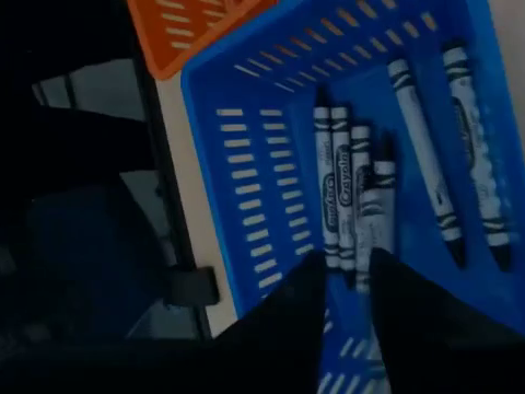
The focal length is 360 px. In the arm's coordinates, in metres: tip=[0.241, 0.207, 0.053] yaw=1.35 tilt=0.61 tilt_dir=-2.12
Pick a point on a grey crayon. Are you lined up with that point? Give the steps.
Grey crayon: at (369, 223)
Where the gripper would land if lowered straight down: (414, 220)
Error right in the image ≈ -0.018 m
Error up in the image ≈ -0.002 m
Image right, in the arm's axes = (cos(yaw), sin(yaw)) = (cos(1.35), sin(1.35)) = (0.219, 0.976)
Image up, in the arm's axes = (-sin(yaw), cos(yaw)) = (-0.976, 0.219)
Move = error right × image right + error up × image up = -0.018 × (0.219, 0.976) + (-0.002) × (-0.976, 0.219) = (-0.002, -0.018) m
Goal = tip + move = (0.241, 0.207) + (-0.002, -0.018) = (0.239, 0.189) m
Distance to move = √((-0.002)² + (-0.018)²) = 0.018 m
Lined up (within 0.02 m)? 0.018 < 0.02, so yes
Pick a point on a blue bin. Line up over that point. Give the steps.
Blue bin: at (514, 219)
Where the gripper would land if lowered straight down: (414, 220)
Error right in the image ≈ 0.043 m
Error up in the image ≈ 0.016 m
Image right, in the arm's axes = (cos(yaw), sin(yaw)) = (cos(1.35), sin(1.35)) = (0.219, 0.976)
Image up, in the arm's axes = (-sin(yaw), cos(yaw)) = (-0.976, 0.219)
Move = error right × image right + error up × image up = 0.043 × (0.219, 0.976) + 0.016 × (-0.976, 0.219) = (-0.006, 0.045) m
Goal = tip + move = (0.241, 0.207) + (-0.006, 0.045) = (0.235, 0.252) m
Distance to move = √((-0.006)² + 0.045²) = 0.045 m
Lined up before the move (within 0.02 m)? 0.045 ≥ 0.02, so no
